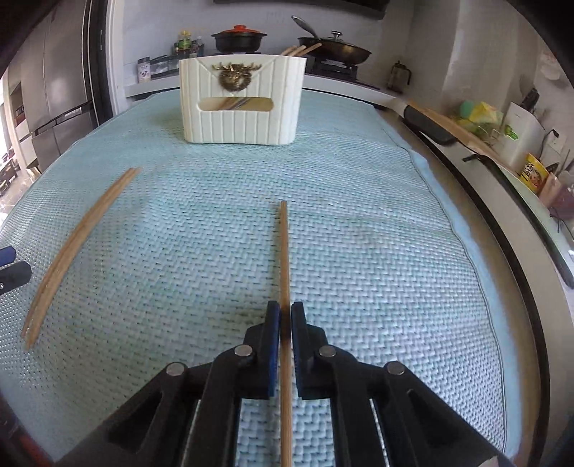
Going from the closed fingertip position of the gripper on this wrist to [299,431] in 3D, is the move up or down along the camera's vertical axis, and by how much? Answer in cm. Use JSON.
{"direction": "down", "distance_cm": 5.9}

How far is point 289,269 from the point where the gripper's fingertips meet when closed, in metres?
0.032

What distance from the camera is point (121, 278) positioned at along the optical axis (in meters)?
0.129

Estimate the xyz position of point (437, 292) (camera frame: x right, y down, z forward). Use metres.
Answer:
(0.130, 0.037, 0.151)

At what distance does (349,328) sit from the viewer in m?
0.128

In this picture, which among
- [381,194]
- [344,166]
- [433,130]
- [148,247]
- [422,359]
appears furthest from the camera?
[433,130]

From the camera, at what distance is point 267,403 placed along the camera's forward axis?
9.6 centimetres

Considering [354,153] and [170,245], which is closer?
[170,245]

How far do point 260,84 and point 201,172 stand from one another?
128 mm

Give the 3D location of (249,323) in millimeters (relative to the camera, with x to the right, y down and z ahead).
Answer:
(-20, 44, 125)

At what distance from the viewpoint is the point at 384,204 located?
0.708ft

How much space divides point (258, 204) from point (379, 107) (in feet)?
2.290

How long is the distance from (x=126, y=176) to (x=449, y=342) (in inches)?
14.50

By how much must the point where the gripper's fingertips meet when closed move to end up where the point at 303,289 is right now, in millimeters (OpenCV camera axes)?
(12, -10, 15)

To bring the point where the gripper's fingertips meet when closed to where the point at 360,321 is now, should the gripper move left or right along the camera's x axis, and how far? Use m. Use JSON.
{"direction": "right", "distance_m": 0.049}

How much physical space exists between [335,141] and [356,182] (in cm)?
11.4

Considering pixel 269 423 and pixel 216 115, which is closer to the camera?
pixel 269 423

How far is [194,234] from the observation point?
165 millimetres

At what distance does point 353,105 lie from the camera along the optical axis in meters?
0.527

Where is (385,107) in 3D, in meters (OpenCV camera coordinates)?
(0.354, -0.490, 0.592)

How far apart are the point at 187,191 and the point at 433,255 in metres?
0.248

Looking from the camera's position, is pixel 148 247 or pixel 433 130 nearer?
pixel 148 247

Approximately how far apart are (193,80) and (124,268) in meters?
0.229

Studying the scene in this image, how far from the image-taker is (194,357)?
107mm

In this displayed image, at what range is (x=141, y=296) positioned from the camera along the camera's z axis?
125mm

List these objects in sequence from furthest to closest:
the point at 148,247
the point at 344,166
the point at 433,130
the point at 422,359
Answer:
1. the point at 433,130
2. the point at 344,166
3. the point at 148,247
4. the point at 422,359

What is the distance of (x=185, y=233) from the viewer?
0.539ft
